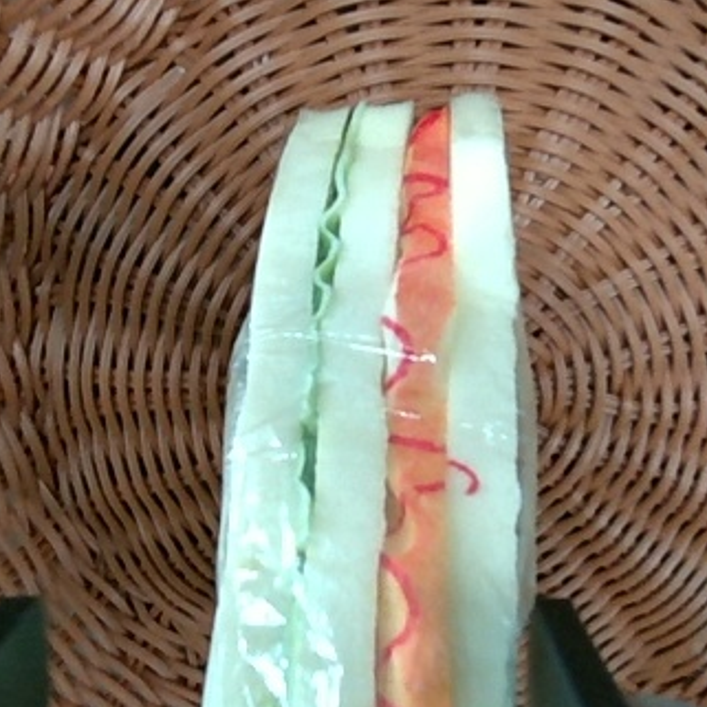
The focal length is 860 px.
- Please say if the basket located at x=1, y=241 is on the left or right of the tool.
- left
- In the gripper's frame of reference, is the basket located at x=1, y=241 up or down from the jaws' axis, and how much in millimeters?
- up 69 mm
- Please estimate how far the basket located at x=1, y=241 lies ahead of the gripper tips along its pointing axis. Use millimeters.
- 56 mm
